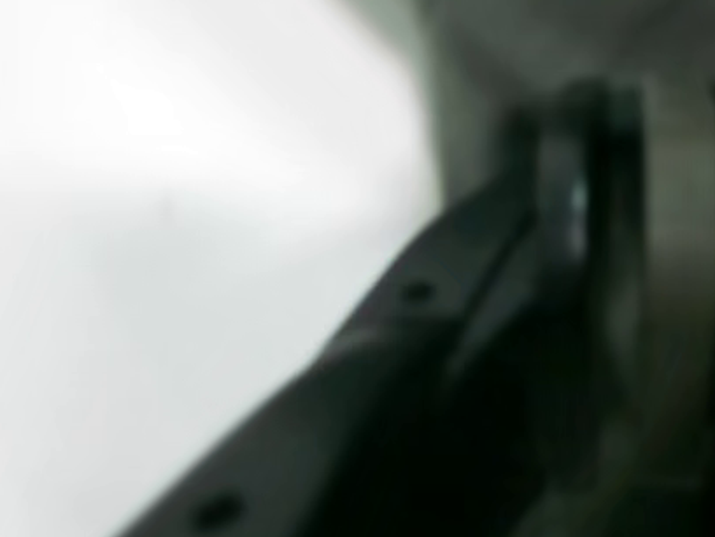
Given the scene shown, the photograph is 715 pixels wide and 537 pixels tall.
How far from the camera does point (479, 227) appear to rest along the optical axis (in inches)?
3.75

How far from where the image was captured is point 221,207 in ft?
0.549

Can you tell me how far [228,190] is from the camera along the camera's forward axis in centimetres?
16.7

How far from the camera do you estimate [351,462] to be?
0.226ft

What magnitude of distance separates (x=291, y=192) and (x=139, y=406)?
0.144 ft

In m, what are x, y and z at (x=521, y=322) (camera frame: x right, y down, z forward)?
(0.015, 0.005, 0.087)

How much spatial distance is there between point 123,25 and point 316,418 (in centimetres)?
11.8

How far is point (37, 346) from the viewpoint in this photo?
0.183m

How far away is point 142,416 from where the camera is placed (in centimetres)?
17.5

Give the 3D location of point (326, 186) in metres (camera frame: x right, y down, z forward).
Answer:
(-0.004, -0.013, 0.159)

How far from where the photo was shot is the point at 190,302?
0.171m

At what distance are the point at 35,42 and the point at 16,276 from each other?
3.9cm

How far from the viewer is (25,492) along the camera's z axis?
0.184 meters

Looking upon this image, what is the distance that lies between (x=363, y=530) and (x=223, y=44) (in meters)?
0.112

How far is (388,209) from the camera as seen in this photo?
0.507 ft

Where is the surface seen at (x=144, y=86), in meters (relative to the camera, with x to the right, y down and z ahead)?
(-0.033, -0.030, 0.173)
